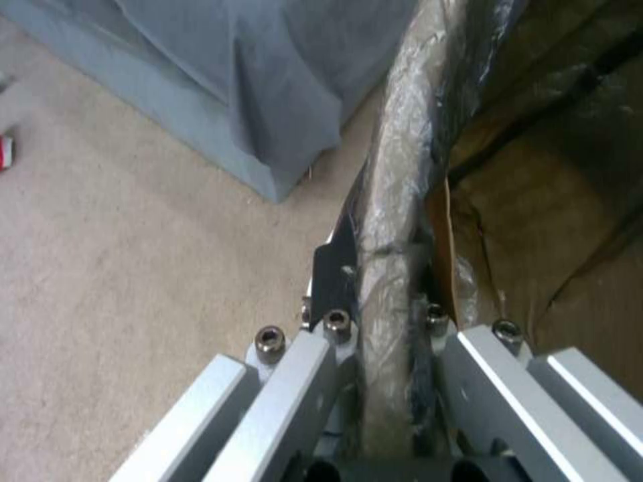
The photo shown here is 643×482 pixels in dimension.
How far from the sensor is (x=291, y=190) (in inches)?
24.34

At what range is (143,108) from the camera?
2.538ft

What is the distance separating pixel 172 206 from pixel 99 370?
9.98 inches

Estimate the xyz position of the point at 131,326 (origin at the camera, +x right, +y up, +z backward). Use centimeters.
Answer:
(-31.1, -9.9, -52.8)

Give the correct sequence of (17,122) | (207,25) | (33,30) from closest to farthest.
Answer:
(207,25)
(17,122)
(33,30)

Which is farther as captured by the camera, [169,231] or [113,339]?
[169,231]

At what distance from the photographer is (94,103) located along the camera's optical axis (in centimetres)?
85.6

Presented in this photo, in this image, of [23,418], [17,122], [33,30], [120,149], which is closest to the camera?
[23,418]

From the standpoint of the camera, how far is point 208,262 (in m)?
0.570

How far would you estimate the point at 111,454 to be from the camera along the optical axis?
437 millimetres

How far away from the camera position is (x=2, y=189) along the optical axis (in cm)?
73.5

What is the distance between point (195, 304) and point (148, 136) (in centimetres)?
40.1

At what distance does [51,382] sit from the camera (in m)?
0.497

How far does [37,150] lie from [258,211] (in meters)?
0.614

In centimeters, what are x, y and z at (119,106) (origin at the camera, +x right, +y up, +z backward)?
(-52.4, 26.9, -83.5)

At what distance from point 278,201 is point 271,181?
0.047 m

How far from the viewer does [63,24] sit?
793mm

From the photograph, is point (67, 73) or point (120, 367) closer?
point (120, 367)

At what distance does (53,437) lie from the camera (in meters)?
0.457

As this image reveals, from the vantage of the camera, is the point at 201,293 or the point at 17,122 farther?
the point at 17,122

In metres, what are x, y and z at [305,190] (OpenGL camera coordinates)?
(-0.033, 0.078, -0.623)

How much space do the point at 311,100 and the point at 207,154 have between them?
322 mm

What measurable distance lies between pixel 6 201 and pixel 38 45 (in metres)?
0.591
